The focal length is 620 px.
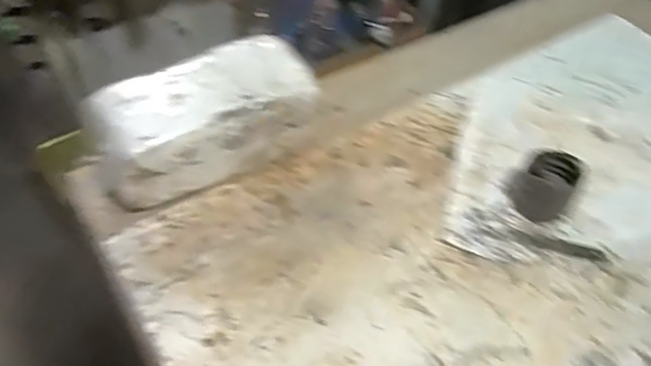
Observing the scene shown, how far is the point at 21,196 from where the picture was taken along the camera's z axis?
5.709 ft

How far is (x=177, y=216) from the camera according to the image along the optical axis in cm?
69.6

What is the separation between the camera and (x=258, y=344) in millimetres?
599

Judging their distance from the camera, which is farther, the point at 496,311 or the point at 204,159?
the point at 204,159

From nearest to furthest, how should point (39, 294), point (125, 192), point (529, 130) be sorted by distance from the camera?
1. point (125, 192)
2. point (529, 130)
3. point (39, 294)

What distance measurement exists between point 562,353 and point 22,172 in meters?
1.610

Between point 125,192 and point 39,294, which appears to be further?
point 39,294

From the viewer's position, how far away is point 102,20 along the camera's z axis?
1.536 meters

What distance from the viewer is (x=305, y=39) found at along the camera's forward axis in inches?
62.38

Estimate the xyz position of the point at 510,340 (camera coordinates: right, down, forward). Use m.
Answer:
(0.181, 0.153, 0.607)

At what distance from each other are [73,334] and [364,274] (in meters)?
1.198

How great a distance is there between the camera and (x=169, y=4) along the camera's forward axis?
1637mm

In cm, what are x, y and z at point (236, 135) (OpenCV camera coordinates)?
(-10.1, -5.3, 70.4)

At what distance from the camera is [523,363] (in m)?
0.590

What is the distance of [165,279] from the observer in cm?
64.0

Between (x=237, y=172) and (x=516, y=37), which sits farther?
(x=516, y=37)

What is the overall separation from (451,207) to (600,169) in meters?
0.190

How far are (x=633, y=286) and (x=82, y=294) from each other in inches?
53.31

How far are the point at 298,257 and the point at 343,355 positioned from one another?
0.119m

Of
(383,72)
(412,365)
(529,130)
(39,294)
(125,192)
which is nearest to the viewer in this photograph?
(412,365)

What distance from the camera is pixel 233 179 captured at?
73.4 cm

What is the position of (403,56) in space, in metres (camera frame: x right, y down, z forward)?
(0.118, -0.193, 0.949)

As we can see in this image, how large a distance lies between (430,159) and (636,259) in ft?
0.834
